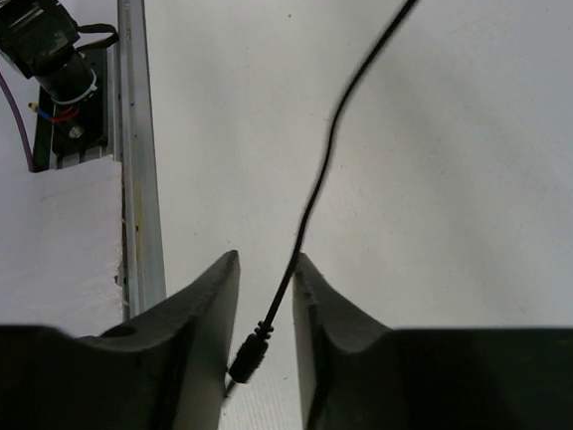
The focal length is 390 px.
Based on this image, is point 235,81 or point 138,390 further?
point 235,81

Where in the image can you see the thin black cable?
(317, 187)

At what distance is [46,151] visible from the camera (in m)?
0.49

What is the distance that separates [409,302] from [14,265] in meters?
0.41

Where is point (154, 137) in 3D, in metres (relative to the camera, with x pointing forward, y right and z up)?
(0.471, -0.160, 0.093)

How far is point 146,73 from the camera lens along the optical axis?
0.54 m

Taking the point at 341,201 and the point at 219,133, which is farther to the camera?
the point at 219,133

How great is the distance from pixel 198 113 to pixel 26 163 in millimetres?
233

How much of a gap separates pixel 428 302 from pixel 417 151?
0.16m

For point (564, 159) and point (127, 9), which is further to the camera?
point (127, 9)

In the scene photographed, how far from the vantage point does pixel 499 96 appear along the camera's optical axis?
417 mm

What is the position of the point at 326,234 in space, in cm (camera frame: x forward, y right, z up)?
(37.4, 3.8, -1.9)

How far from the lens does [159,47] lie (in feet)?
1.82

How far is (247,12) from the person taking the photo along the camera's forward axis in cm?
55.9

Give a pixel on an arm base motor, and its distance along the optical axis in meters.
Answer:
[48,55], 0.435 meters

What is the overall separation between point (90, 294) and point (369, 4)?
0.50 meters

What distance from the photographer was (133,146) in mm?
478

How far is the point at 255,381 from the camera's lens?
0.32 meters

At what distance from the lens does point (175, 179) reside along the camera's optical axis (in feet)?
1.43
